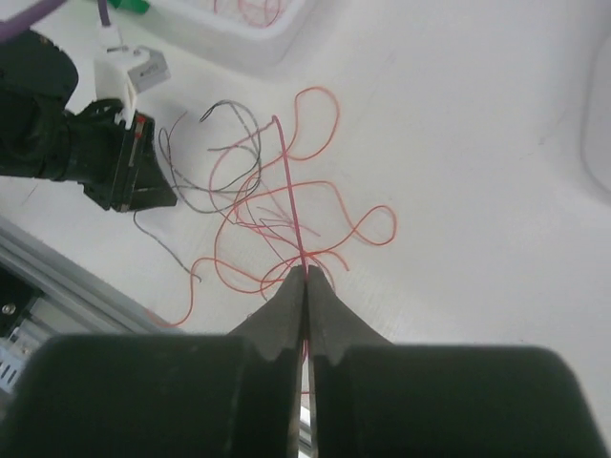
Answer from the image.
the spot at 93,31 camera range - 55 cm
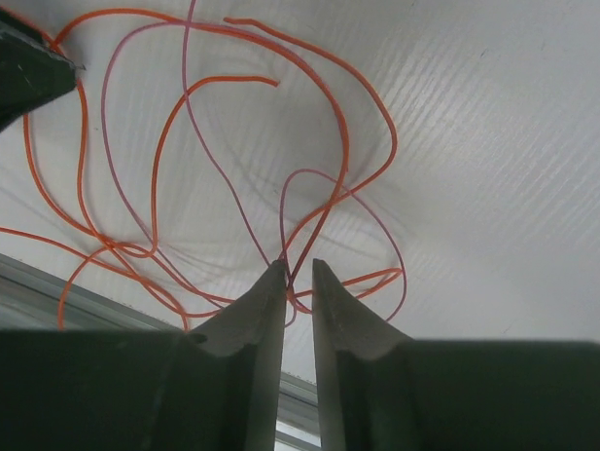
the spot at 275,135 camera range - 17 cm
